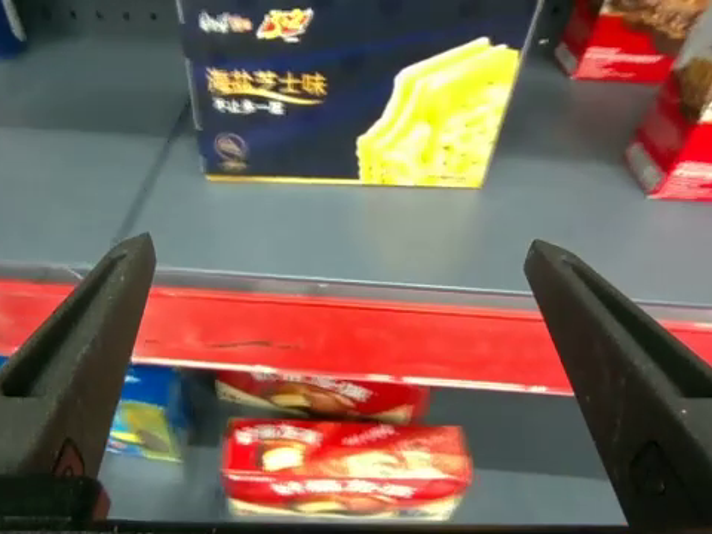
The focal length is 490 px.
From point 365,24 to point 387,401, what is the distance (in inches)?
16.29

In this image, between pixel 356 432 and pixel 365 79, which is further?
pixel 356 432

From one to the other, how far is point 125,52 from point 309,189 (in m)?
0.228

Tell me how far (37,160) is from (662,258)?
370 mm

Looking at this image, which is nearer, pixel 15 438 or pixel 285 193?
pixel 15 438

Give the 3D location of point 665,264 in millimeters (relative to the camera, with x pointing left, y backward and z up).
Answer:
(-168, -280, 1)

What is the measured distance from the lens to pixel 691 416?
7.7cm

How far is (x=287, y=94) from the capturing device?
26.1cm

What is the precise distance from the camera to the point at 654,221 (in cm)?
30.3

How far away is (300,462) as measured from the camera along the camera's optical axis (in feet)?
1.694

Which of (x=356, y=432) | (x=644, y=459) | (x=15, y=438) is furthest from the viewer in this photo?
(x=356, y=432)

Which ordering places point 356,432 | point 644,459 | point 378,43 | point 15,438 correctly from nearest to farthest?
point 15,438, point 644,459, point 378,43, point 356,432

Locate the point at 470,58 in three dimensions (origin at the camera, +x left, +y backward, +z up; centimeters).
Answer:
(-5.9, -25.6, 10.8)

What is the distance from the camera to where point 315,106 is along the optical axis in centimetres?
26.7

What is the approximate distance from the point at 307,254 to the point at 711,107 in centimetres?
23.7

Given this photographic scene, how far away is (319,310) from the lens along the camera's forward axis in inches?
9.91

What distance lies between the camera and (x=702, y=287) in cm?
27.3

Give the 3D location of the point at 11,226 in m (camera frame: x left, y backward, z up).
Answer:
(0.186, -0.243, 0.022)

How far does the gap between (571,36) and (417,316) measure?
0.317 meters

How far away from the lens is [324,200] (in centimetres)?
28.8

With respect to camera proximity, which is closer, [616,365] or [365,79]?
[616,365]

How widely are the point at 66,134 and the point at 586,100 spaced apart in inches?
14.89

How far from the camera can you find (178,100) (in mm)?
345
